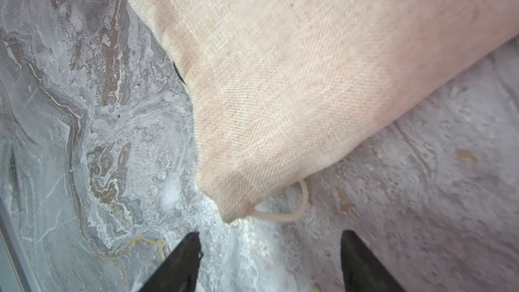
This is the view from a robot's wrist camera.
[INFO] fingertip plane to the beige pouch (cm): 4.6
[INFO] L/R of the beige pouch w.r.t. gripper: right
